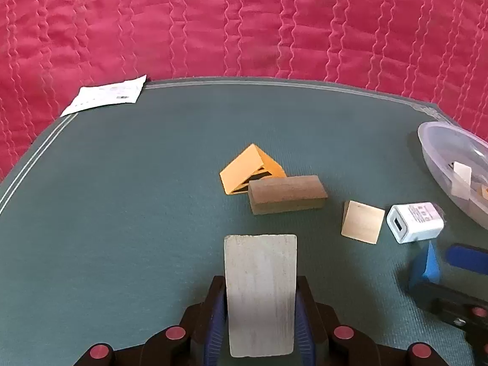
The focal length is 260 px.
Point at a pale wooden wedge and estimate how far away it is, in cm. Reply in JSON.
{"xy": [362, 220], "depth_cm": 18.7}
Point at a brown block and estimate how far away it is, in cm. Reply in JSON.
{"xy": [286, 192], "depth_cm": 19.9}
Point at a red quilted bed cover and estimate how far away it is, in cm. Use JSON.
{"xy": [260, 2], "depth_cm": 34.8}
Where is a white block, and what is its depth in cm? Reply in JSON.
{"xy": [260, 294], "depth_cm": 10.4}
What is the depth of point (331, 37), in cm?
40.3
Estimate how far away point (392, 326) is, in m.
0.141
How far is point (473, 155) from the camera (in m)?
0.305
